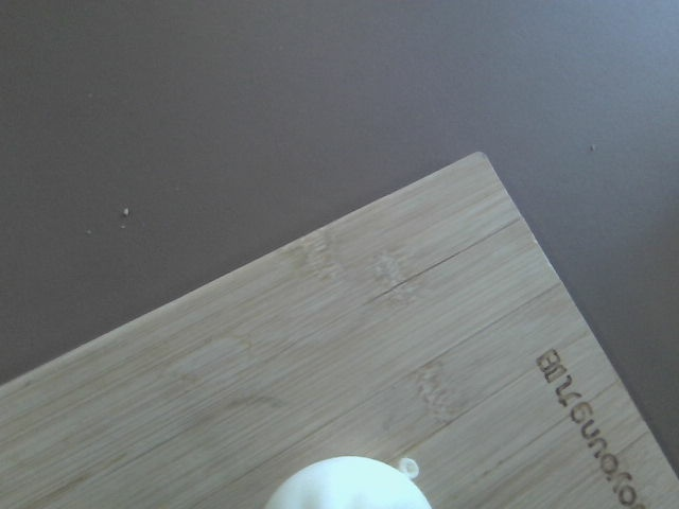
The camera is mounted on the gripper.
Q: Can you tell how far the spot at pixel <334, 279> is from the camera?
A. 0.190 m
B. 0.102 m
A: A. 0.190 m
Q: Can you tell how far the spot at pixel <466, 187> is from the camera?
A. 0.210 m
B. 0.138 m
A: A. 0.210 m
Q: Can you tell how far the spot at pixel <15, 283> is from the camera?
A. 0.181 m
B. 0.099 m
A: A. 0.181 m
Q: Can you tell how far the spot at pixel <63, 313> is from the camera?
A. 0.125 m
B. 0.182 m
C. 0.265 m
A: B. 0.182 m
